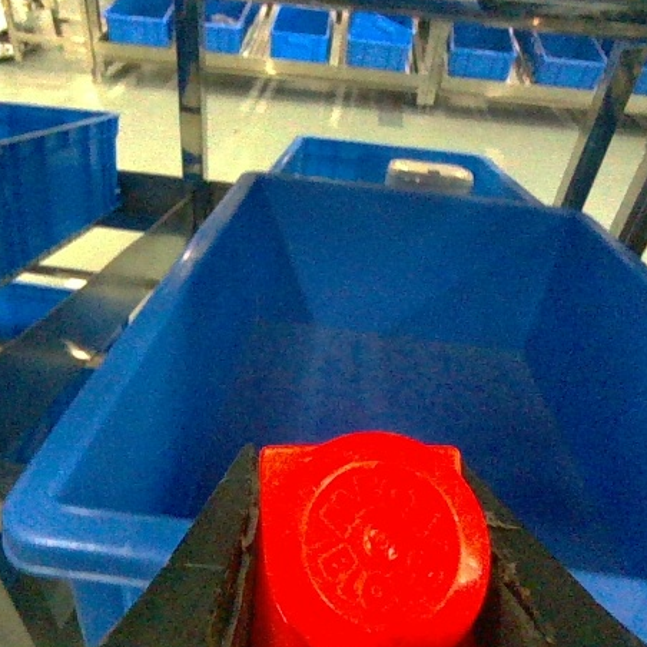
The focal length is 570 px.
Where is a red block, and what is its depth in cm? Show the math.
Position in the image: (372, 547)
Edges: (259, 547), (489, 555)
Size in the image = sqrt((489 - 259)^2 + (555 - 547)^2) = 230 px
Physical size ≈ 2.8 cm
Depth = focal length * physical size / size in the image = 570 * 2.8 / 230 = 6.9 cm
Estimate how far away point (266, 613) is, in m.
0.072
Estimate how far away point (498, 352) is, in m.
0.656
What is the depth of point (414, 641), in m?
0.064
